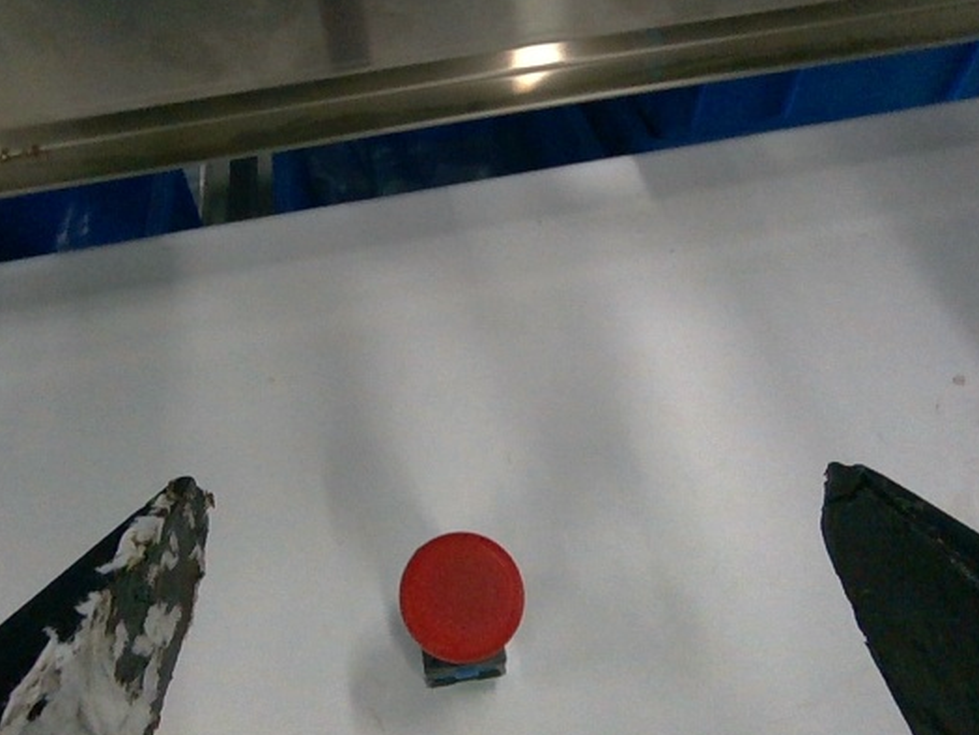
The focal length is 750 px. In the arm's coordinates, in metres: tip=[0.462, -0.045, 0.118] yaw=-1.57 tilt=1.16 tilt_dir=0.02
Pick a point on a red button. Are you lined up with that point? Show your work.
Red button: pixel (460, 584)
Spot straight below the gripper: (514, 725)
Error right in the picture ~ -0.014 m
Error up in the picture ~ 0.029 m
Picture right, in the arm's axes = (cos(yaw), sin(yaw)) = (cos(-1.57), sin(-1.57)) = (0.001, -1.000)
Picture up, in the arm's axes = (-sin(yaw), cos(yaw)) = (1.000, 0.001)
Move = error right * picture right + error up * picture up = -0.014 * (0.001, -1.000) + 0.029 * (1.000, 0.001) = (0.029, 0.014) m
Goal = tip + move = (0.462, -0.045) + (0.029, 0.014) = (0.491, -0.031) m
Distance to move = sqrt(0.029**2 + 0.014**2) = 0.032 m
Lined up (within 0.02 m)? 0.032 >= 0.02, so no
